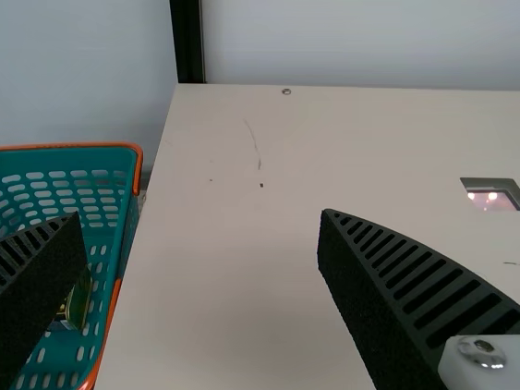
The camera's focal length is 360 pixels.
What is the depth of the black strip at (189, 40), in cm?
51.4
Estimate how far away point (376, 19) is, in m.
0.523
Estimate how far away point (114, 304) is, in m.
0.335
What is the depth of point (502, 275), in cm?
33.2
